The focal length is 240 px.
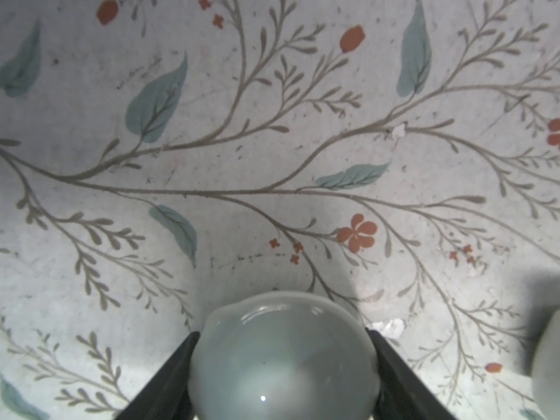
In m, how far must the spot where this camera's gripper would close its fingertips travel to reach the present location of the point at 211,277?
0.038

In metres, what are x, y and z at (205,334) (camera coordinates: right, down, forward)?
(-0.025, 0.039, 0.079)

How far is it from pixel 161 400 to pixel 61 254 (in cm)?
7.0

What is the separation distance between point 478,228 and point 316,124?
3.10 inches

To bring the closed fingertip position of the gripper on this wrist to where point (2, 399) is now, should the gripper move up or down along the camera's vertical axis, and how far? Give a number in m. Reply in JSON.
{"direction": "down", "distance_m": 0.027}

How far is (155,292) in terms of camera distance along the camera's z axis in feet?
0.321

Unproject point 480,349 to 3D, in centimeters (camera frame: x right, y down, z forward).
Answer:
(9.3, 6.0, 10.7)

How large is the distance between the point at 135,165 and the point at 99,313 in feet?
0.198

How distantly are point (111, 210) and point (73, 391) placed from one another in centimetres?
8.1

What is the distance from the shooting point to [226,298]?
0.326 ft

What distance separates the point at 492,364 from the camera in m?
0.109

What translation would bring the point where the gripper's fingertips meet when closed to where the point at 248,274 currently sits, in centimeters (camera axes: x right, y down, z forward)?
(-1.3, -2.6, 0.4)

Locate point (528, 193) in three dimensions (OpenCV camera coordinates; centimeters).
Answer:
(10.1, -0.7, 9.5)

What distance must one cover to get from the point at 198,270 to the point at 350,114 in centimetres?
8.2

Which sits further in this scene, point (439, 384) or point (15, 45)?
point (439, 384)

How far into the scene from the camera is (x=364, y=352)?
0.077 m

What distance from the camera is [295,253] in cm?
9.7

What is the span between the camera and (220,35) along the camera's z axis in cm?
8.2

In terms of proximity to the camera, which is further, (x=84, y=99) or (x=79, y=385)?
(x=79, y=385)

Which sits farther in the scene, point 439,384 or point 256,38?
point 439,384

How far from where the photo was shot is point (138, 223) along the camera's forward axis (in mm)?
93

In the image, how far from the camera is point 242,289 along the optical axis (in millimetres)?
99

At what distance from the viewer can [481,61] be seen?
8.6 cm

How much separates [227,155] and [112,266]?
0.063 meters

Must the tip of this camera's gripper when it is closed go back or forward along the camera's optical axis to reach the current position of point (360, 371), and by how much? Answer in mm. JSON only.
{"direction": "back", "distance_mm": 19}
